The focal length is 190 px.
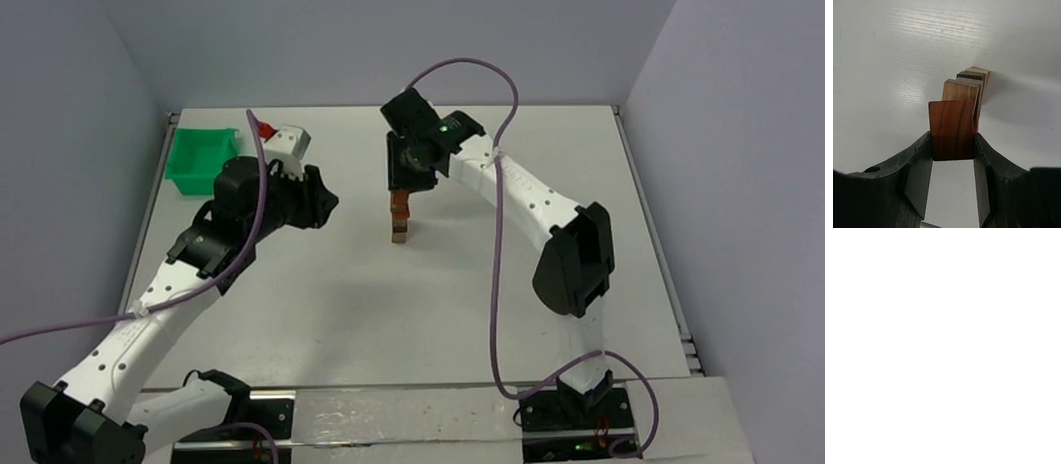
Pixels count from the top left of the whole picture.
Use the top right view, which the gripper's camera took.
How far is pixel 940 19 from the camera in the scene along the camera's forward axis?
0.27m

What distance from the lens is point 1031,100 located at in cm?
27.4

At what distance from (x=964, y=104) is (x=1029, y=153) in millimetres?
229

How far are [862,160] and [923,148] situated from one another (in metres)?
0.36

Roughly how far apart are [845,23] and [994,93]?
273 millimetres

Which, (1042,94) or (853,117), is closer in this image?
(1042,94)

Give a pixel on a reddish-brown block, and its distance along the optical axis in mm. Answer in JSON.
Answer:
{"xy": [952, 129], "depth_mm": 130}

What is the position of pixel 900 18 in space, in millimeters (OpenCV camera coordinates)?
(-72, -147, 290)

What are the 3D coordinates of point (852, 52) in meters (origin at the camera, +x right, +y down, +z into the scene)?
(-0.163, -0.107, 0.333)

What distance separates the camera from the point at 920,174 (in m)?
0.10

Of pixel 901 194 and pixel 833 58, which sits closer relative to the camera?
pixel 901 194

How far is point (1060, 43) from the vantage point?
0.784 feet

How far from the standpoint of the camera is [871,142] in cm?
39.0

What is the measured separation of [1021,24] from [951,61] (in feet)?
0.36

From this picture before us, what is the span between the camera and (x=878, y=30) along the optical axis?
0.31 meters

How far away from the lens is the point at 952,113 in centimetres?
12.8

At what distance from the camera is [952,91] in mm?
165

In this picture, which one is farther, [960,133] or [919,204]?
[960,133]
